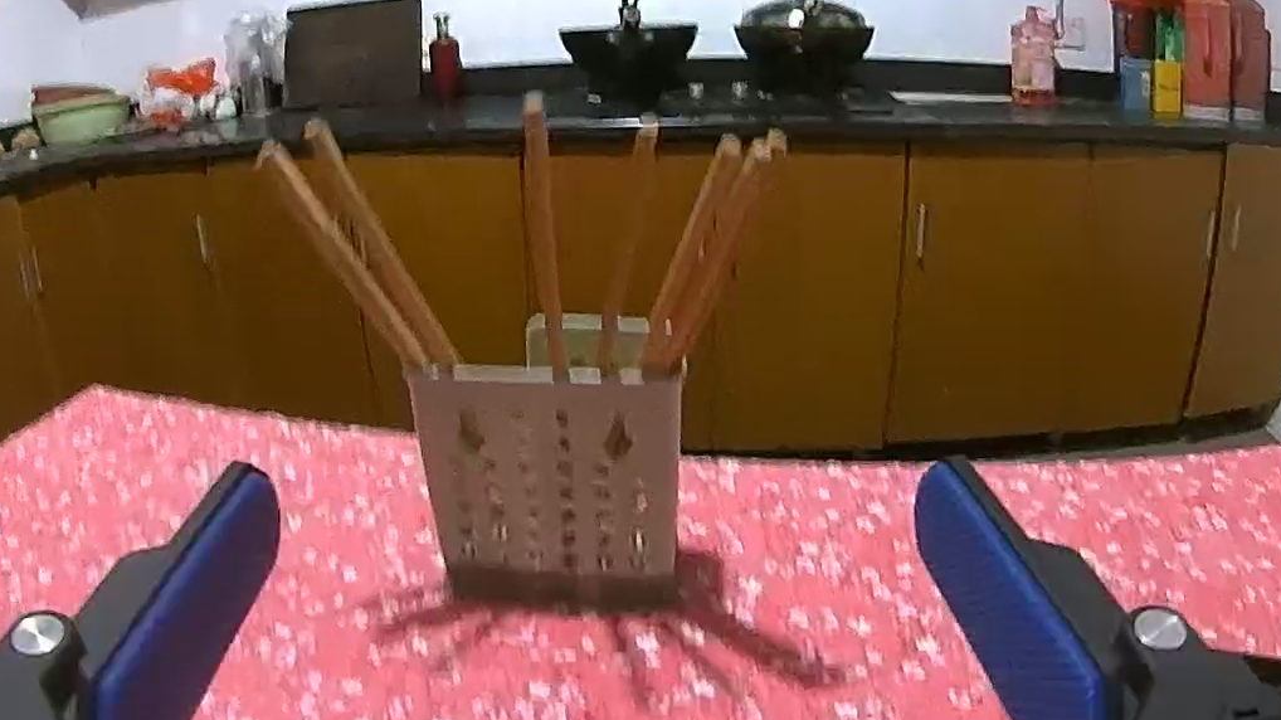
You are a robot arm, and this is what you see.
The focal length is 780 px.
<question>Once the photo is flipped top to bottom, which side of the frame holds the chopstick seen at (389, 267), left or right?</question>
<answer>Left.</answer>
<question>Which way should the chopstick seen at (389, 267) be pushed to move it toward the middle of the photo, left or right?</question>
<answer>Right.</answer>
